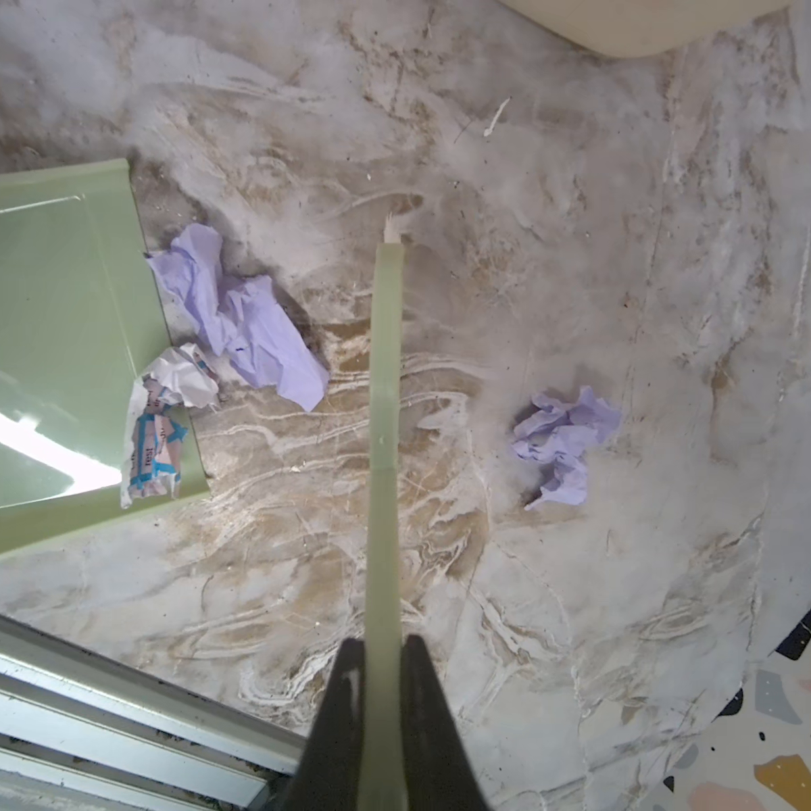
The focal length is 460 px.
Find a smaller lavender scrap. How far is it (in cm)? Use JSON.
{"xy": [563, 444], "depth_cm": 24.7}
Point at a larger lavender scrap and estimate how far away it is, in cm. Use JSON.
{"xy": [242, 322], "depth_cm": 20.1}
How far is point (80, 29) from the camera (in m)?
0.158
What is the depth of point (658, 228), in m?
0.249
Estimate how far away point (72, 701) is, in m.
0.233
